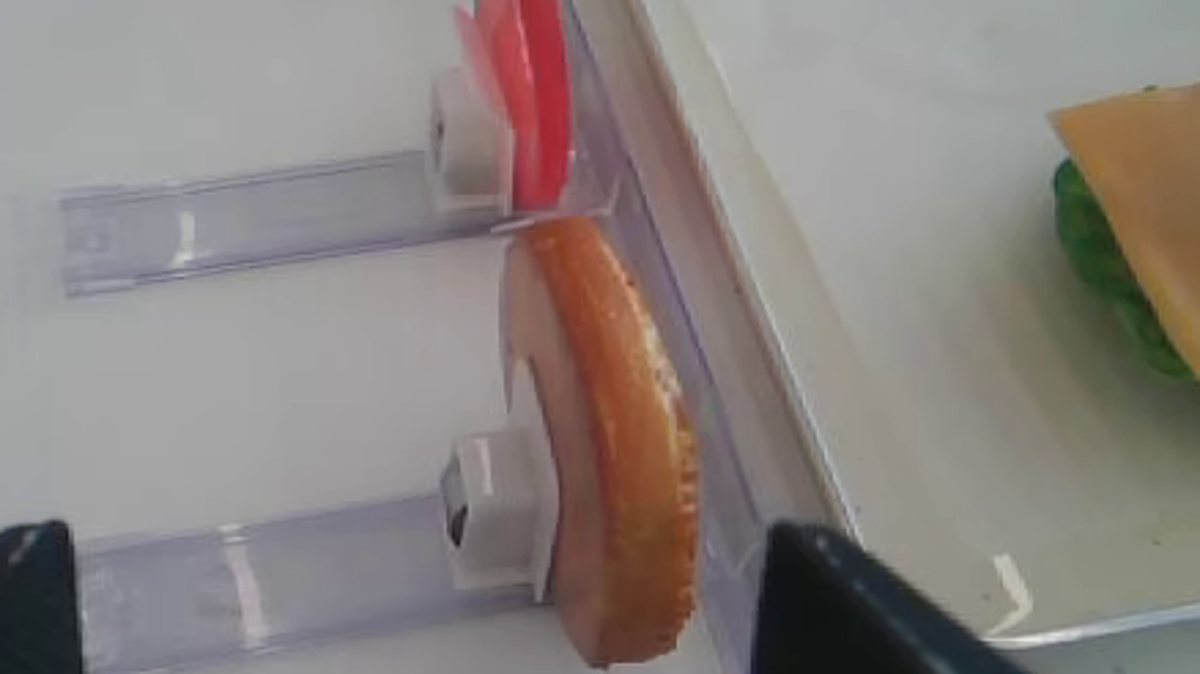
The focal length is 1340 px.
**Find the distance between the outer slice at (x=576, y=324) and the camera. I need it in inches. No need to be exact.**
Somewhere near 10 inches.

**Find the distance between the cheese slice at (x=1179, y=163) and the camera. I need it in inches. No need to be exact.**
Somewhere near 14 inches.

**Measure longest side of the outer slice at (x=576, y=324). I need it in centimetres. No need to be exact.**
9 centimetres.

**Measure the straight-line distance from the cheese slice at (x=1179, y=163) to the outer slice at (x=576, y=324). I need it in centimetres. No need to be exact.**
Around 19 centimetres, point to point.

